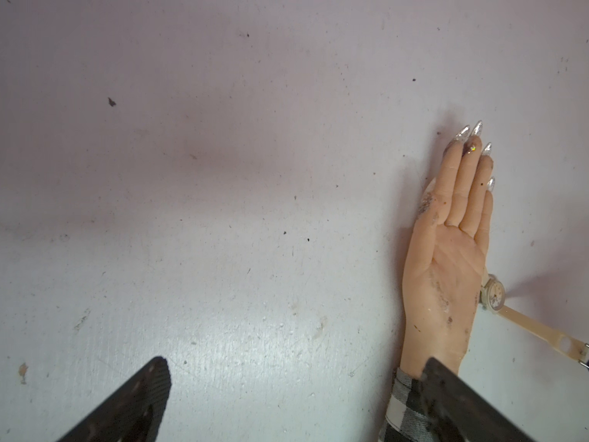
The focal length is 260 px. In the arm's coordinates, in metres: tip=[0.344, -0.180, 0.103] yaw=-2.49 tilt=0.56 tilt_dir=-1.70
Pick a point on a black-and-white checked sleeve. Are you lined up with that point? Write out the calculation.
Black-and-white checked sleeve: at (406, 440)
Going straight down, the gripper lands at: (237, 297)
Error right in the image ≈ 0.126 m
Error up in the image ≈ -0.117 m
Image right, in the arm's axes = (cos(yaw), sin(yaw)) = (cos(-2.49), sin(-2.49)) = (-0.795, -0.606)
Image up, in the arm's axes = (-sin(yaw), cos(yaw)) = (0.606, -0.795)
Move = error right * image right + error up * image up = 0.126 * (-0.795, -0.606) + (-0.117) * (0.606, -0.795) = (-0.171, 0.017) m
Target = tip + move = (0.344, -0.180) + (-0.171, 0.017) = (0.173, -0.163) m
Length of the move = sqrt((-0.171)^2 + 0.017^2) = 0.172 m
Lined up (within 0.02 m)? 0.172 >= 0.02, so no
